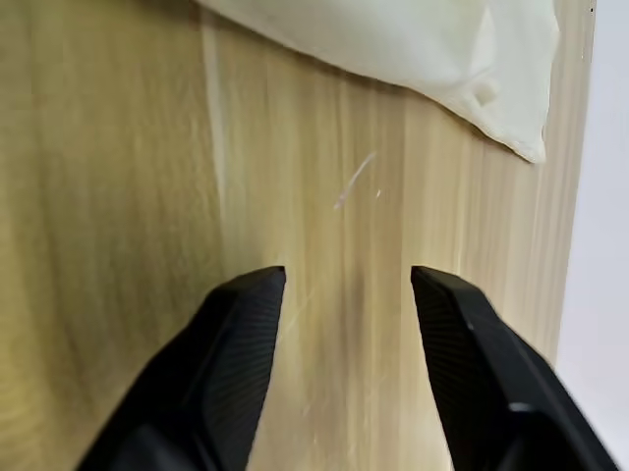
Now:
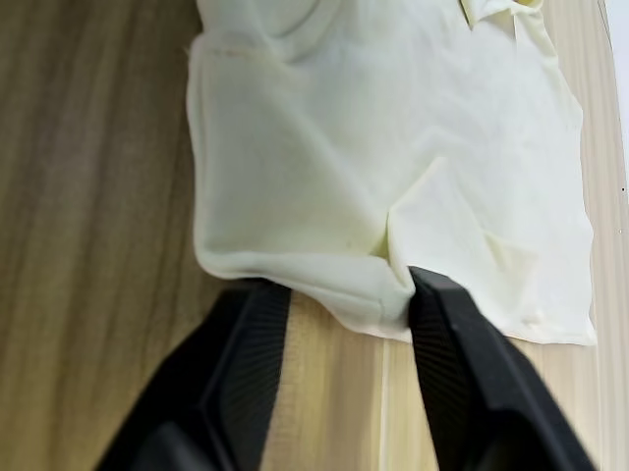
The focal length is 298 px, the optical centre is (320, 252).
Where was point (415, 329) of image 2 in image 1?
on the gripper
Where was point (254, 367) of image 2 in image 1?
on the gripper
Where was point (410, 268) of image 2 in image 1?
moved
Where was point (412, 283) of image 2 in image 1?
moved
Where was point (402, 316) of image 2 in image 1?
moved
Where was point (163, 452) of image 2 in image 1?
on the gripper
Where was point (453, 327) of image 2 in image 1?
on the gripper
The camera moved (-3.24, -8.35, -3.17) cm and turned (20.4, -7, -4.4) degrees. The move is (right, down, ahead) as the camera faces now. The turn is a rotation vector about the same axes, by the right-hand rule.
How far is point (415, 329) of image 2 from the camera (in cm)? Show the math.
Same point in image 1: it moves with the camera, so can't triangulate
Depth by eye ~ 7.7 cm
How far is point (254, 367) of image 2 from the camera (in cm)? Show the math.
Same point in image 1: it moves with the camera, so can't triangulate
Depth by eye ~ 6.7 cm
